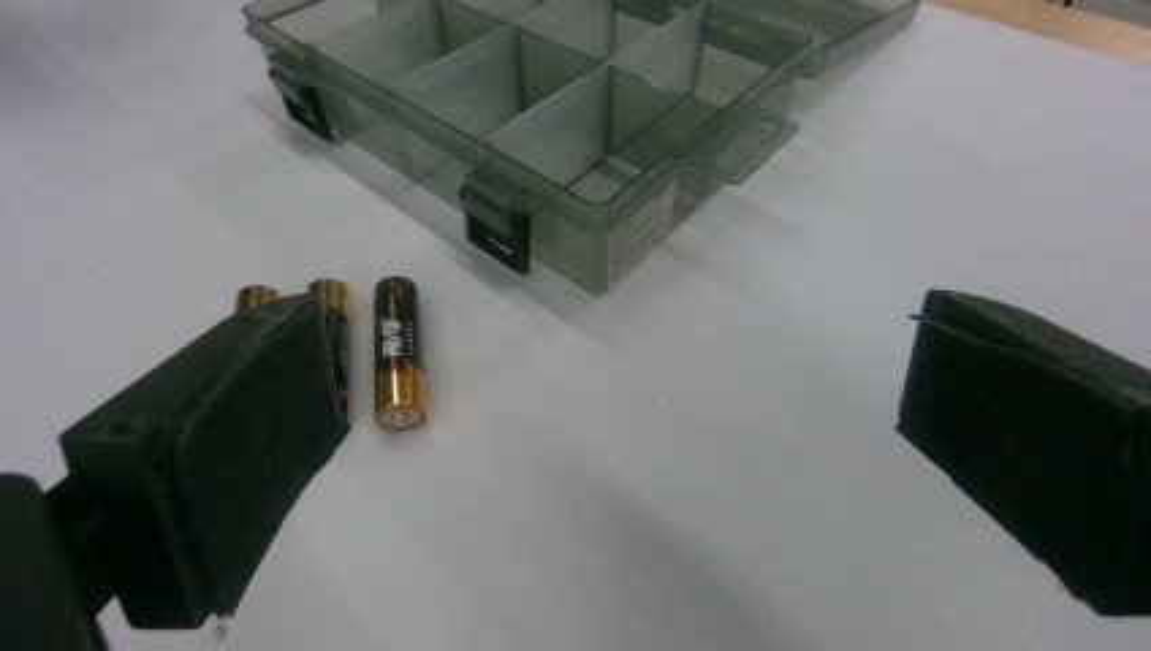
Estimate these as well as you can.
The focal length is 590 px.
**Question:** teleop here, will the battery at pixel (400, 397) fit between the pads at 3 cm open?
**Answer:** Yes

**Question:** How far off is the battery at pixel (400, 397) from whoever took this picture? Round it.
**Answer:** Approximately 16 cm.

